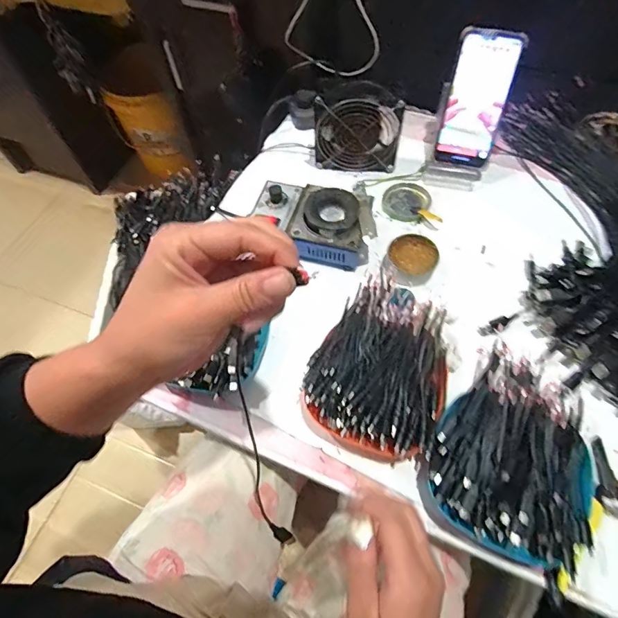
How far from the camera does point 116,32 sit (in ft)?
3.089

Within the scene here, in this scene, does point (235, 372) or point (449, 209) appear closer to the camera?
point (235, 372)

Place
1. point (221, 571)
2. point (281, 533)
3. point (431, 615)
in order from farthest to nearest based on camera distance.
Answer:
point (281, 533) → point (221, 571) → point (431, 615)

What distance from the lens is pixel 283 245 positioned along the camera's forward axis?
234 mm

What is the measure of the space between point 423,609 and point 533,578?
14.9cm

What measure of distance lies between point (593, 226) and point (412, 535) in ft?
1.550

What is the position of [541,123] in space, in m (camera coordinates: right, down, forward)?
(0.344, -0.275, 0.622)

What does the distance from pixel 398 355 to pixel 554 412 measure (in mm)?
151

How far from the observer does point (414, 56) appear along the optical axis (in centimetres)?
63.2

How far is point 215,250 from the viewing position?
0.744 ft

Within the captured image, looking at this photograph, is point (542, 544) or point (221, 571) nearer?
point (542, 544)

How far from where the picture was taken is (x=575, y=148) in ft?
2.001

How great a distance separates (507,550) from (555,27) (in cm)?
64.6

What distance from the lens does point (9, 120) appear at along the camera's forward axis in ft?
4.110

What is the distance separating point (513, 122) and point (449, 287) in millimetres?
311

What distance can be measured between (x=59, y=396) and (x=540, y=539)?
384 mm

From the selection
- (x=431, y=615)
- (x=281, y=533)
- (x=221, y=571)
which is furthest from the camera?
(x=281, y=533)

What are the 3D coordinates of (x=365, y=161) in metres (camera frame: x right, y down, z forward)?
(0.082, -0.215, 0.611)

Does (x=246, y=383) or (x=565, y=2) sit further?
(x=565, y=2)

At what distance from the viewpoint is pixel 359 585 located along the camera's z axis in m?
0.286

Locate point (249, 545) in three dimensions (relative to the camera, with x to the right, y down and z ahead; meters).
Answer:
(-0.064, 0.257, 0.456)

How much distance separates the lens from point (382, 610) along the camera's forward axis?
10.99 inches

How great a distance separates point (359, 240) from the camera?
1.673ft
